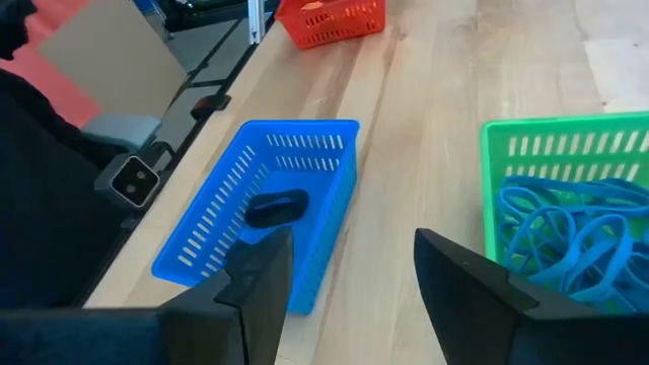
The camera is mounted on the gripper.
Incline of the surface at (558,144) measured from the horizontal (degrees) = 80
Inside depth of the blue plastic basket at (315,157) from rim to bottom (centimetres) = 5.4
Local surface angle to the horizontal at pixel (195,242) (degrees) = 81
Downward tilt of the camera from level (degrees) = 47
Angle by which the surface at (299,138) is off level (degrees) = 80
